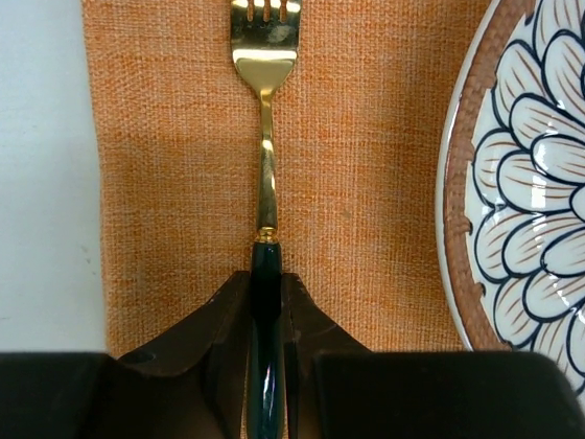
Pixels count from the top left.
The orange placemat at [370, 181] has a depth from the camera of 5.8 in.
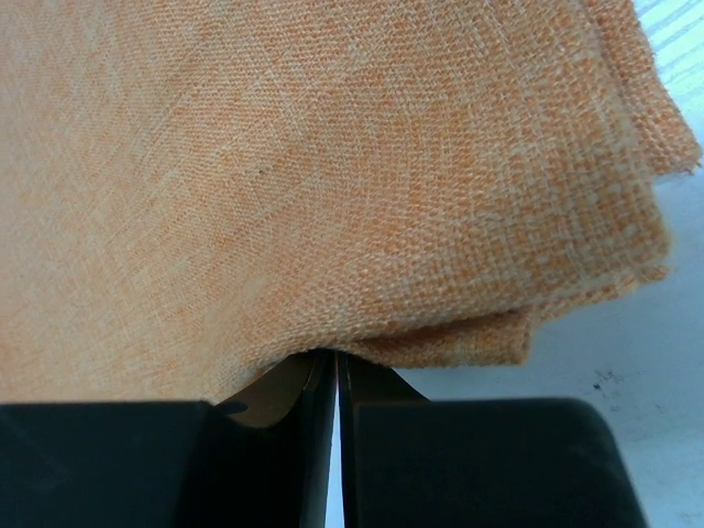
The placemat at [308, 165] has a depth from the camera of 5.4 in.
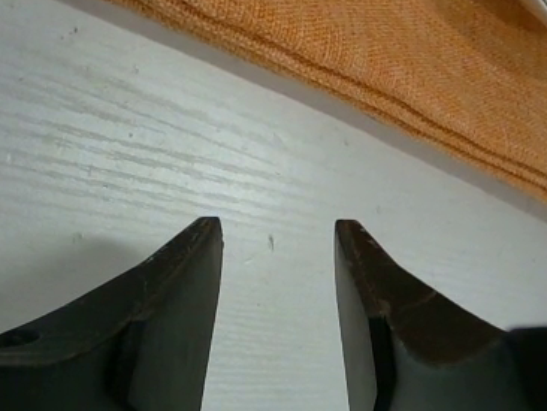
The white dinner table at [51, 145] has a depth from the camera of 6.6 in.
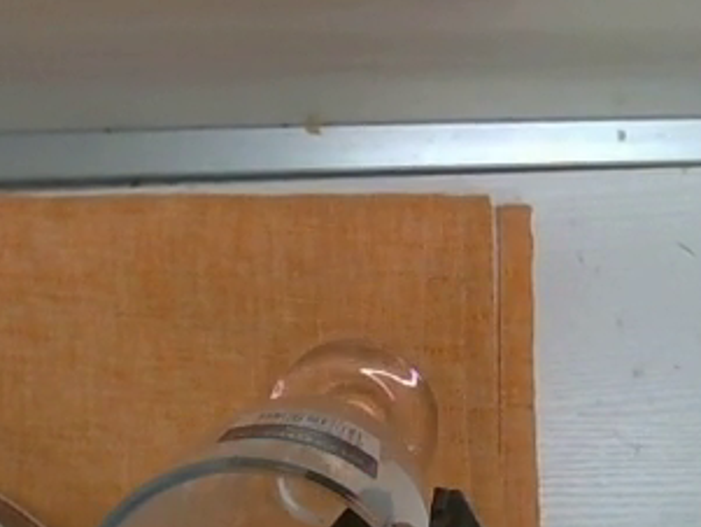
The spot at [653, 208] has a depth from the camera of 15.1 in.
